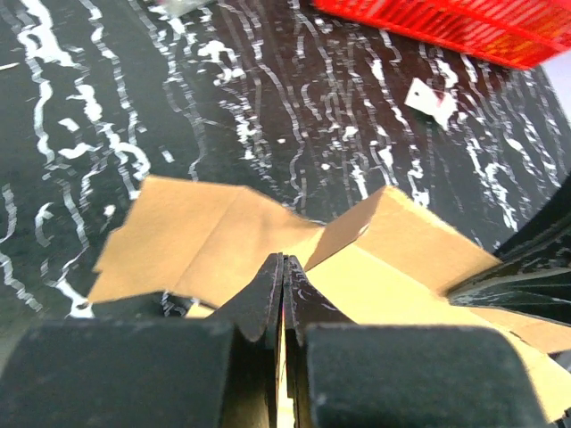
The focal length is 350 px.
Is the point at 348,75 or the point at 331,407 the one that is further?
the point at 348,75

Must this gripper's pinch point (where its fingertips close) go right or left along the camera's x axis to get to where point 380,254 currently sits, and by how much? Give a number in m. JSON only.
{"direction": "right", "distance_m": 0.054}

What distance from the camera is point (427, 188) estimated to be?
38.3 centimetres

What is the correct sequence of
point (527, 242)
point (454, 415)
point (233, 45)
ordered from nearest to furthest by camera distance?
point (454, 415) → point (527, 242) → point (233, 45)

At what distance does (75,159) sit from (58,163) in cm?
1.1

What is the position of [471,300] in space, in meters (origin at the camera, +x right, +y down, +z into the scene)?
(0.114, 0.052, 0.213)

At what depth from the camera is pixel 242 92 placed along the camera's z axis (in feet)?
1.025

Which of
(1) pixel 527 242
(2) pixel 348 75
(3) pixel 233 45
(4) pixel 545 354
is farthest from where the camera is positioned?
(2) pixel 348 75

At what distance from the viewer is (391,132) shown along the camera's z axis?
382 mm

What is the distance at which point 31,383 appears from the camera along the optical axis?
30 mm

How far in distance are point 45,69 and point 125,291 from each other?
0.556 feet

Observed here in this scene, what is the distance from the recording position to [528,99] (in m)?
0.532

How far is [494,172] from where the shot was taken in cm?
44.5

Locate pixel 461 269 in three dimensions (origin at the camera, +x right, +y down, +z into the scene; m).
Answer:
(0.101, 0.030, 0.200)

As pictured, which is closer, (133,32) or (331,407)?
(331,407)

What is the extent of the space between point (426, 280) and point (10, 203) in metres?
0.264

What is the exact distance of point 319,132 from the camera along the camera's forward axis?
33.8cm

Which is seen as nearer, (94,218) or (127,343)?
(127,343)

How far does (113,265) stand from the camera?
9.16 inches

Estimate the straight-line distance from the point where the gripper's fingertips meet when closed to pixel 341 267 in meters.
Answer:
0.058

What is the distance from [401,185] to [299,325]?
0.322m

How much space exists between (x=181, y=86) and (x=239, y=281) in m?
0.168

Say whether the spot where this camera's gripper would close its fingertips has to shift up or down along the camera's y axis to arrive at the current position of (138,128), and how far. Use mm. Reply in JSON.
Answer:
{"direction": "up", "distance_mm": 87}

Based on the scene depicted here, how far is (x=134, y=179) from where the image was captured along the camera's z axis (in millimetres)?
253

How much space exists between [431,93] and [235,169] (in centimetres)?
28.5

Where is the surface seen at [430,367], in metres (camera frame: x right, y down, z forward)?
(0.013, 0.014, 0.031)

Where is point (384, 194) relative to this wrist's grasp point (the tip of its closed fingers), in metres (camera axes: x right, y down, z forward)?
(0.047, -0.030, 0.011)
